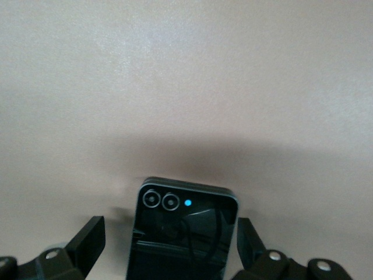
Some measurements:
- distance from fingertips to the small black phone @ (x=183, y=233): 0.012 metres
